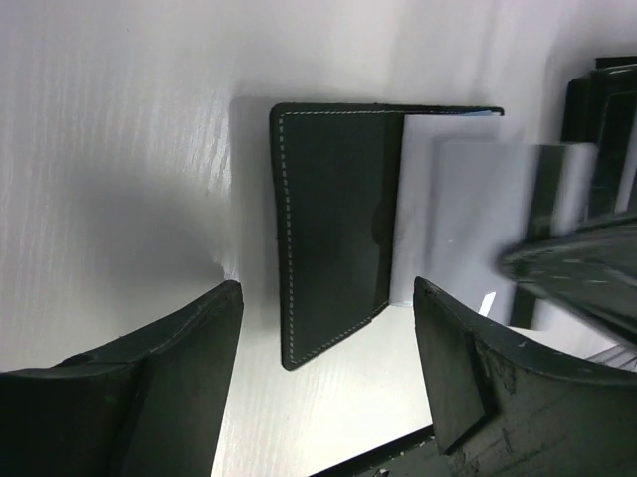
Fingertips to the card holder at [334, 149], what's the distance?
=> Approx. 6 cm
